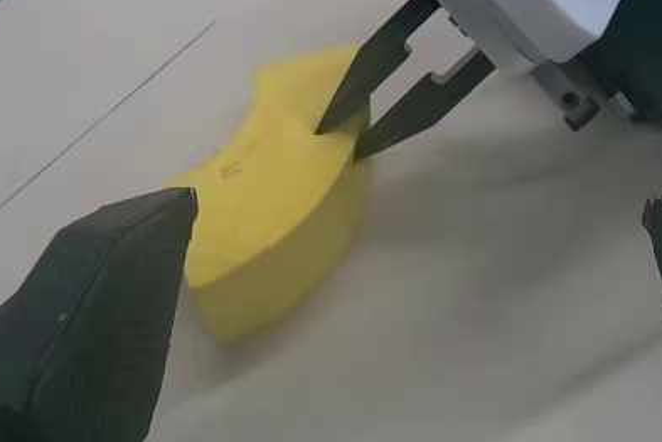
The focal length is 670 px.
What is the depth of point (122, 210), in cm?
8.6
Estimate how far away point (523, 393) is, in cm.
23.7
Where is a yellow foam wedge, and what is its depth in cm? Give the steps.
Location: (266, 196)
Opposite edges: (224, 145), (349, 243)
Span in the image = sqrt((349 - 224)^2 + (243 - 145)^2) = 159 px
Real span ≈ 6.5 cm
Distance from the camera = focal length * real span / span in the image = 670 * 6.5 / 159 = 27.4 cm
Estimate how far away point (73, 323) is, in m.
0.064
